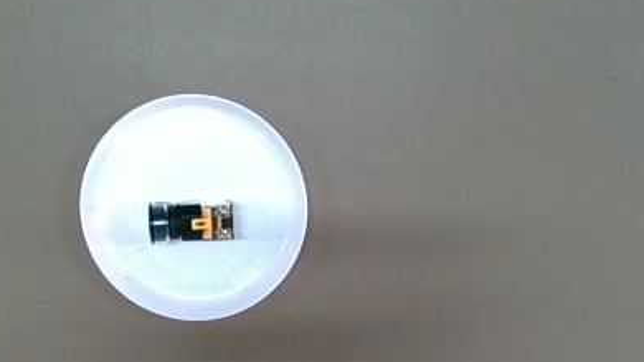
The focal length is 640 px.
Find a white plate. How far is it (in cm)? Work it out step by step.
Position in the image: (184, 147)
Endpoints: (81, 207), (306, 207)
Size in pixels = 306 − 81 = 225 px
Real size ≈ 18.4 cm
Depth = focal length × real size ÷ size in pixels = 640 × 18.4 ÷ 225 = 52.3 cm
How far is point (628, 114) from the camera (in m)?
0.512
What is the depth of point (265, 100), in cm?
51.7
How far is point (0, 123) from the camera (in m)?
0.526
